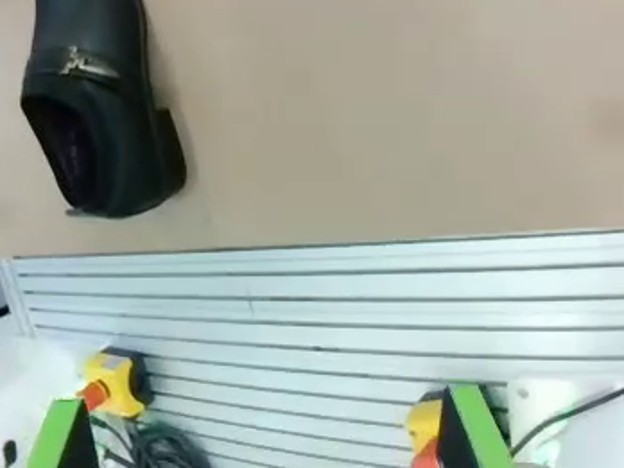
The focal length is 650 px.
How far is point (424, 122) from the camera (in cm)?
41.4
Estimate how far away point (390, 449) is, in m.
0.70
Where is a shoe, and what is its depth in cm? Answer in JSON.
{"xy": [110, 146], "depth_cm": 48.0}
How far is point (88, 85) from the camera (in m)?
0.47
